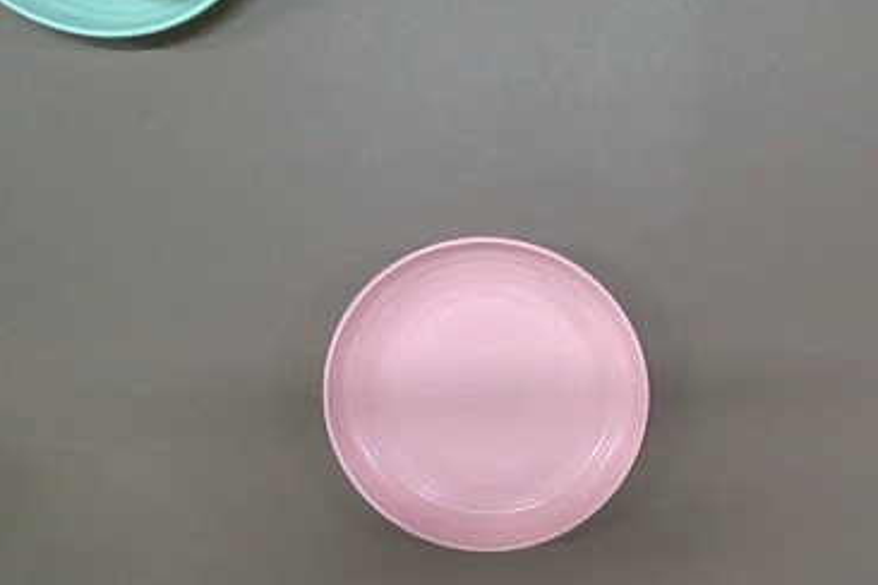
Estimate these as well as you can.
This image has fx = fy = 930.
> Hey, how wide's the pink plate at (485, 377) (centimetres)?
Around 20 cm
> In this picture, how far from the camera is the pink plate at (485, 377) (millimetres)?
Around 585 mm
